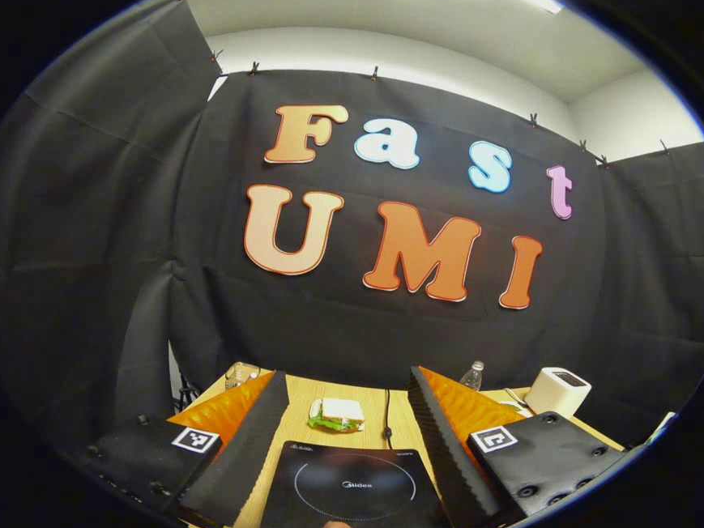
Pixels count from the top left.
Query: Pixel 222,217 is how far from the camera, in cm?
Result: 84.2 cm
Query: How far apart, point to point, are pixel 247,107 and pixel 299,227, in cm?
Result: 66.0 cm
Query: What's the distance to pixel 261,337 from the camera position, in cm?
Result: 86.0 cm
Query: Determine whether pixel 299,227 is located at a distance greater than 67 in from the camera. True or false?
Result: false
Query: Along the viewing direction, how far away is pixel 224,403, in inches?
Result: 3.9 in
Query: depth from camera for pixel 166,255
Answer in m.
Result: 0.727 m
